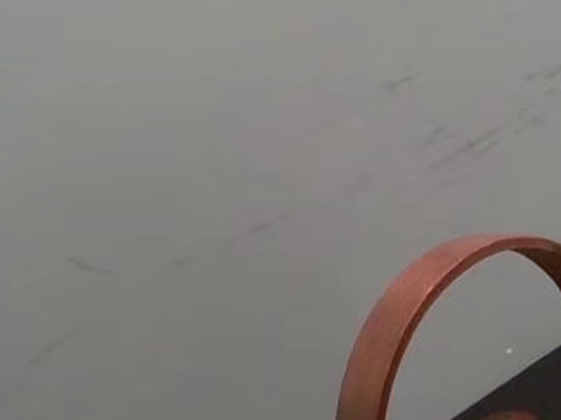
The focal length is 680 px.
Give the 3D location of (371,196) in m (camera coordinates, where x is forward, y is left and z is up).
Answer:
(0.418, -0.056, 0.008)

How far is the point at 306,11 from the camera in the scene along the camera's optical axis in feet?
1.28

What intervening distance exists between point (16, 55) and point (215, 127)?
0.360 feet

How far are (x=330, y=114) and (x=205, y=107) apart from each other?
7.4 centimetres

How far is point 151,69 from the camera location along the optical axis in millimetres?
373

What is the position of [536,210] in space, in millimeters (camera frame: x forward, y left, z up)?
(454, -171, 0)

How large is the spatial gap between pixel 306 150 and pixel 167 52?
0.10m

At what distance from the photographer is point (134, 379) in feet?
1.28

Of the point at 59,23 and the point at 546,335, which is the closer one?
the point at 59,23

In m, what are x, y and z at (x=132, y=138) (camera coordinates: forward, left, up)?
(0.376, 0.081, 0.039)

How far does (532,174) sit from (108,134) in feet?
0.89

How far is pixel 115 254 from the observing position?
0.38m

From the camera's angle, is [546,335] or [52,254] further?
[546,335]

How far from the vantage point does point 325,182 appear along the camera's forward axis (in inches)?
16.05

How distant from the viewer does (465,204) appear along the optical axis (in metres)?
0.44

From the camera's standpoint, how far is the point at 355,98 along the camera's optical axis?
1.336 feet

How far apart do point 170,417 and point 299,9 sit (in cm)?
24.9

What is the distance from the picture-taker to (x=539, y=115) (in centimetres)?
44.5

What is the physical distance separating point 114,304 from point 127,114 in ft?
0.35

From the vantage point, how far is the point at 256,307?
405 millimetres
